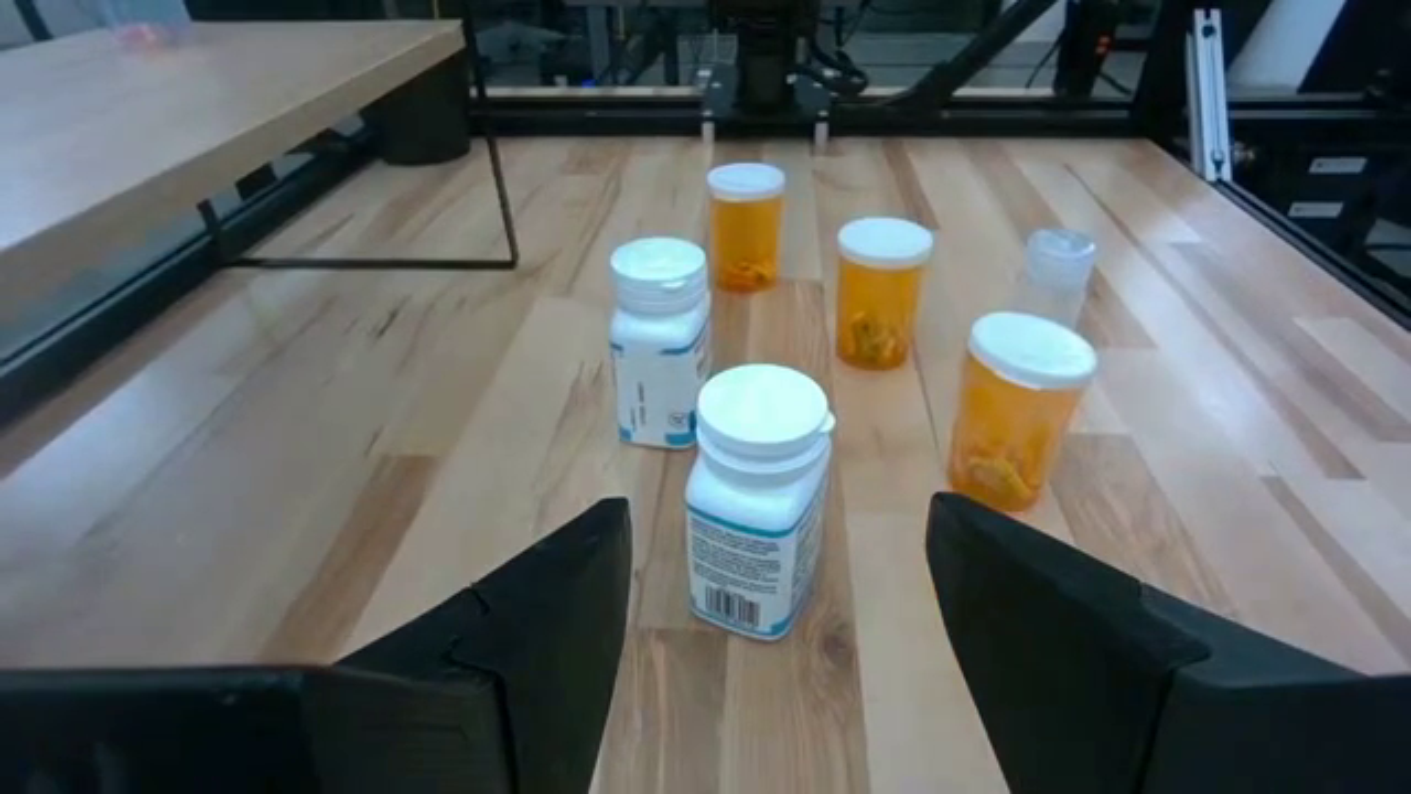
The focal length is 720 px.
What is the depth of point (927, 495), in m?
0.299
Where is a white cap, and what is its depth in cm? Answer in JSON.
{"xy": [1030, 351], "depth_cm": 25.7}
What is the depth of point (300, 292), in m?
0.452
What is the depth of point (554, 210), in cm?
55.3
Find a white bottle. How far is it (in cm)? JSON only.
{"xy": [757, 486], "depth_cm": 20.8}
